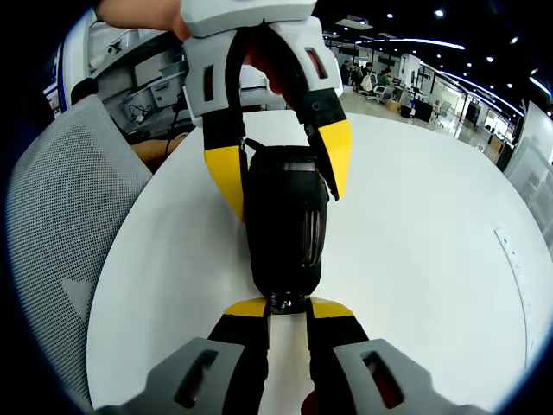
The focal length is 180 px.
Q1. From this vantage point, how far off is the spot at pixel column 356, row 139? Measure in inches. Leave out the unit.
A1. 12.3

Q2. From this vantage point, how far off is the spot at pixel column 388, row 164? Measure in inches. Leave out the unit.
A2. 10.1

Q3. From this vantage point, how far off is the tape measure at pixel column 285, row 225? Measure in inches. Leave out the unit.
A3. 3.6

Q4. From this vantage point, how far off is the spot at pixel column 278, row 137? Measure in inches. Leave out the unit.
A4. 12.4

